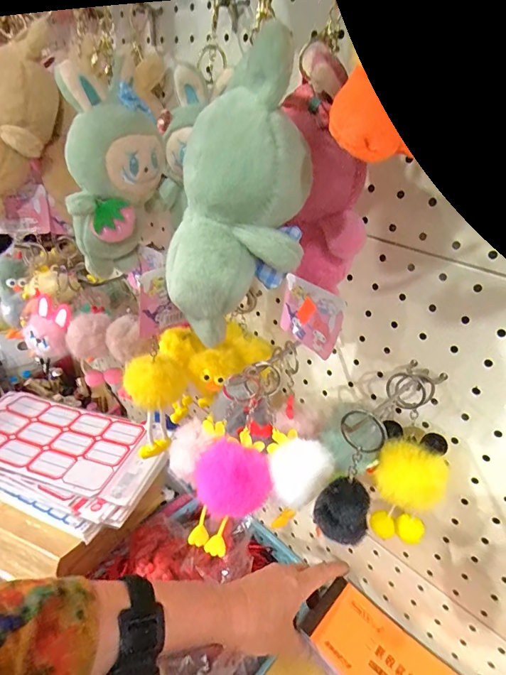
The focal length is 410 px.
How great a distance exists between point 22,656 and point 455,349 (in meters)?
0.36

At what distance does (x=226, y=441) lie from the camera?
0.33m

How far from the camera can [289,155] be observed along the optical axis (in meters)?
0.20

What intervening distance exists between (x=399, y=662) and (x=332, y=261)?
0.39 metres

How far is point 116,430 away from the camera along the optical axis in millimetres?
545

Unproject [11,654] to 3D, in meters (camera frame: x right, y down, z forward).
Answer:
(-0.154, 0.202, 0.264)

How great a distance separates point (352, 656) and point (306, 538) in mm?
123

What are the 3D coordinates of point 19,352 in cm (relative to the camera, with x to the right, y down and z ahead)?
(-44.8, 2.8, 79.5)

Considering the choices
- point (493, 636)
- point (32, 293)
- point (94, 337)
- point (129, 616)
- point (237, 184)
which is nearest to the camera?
point (237, 184)

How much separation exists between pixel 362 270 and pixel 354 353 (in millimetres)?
77

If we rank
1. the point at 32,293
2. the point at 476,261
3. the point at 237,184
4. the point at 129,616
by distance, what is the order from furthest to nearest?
the point at 32,293, the point at 129,616, the point at 476,261, the point at 237,184

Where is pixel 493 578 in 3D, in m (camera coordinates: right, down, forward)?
(0.202, 0.202, 0.348)

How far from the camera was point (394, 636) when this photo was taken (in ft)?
1.37

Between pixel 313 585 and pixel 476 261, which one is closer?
pixel 476 261

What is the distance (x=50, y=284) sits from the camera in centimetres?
54.9

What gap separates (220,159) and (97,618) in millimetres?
332

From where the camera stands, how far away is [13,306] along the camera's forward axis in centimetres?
54.5

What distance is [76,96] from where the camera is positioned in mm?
308

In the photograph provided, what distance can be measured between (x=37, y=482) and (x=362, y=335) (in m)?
0.39

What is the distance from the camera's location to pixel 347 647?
401mm

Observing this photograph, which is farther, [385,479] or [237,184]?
[385,479]

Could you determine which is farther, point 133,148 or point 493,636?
point 493,636

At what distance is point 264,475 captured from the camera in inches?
12.51
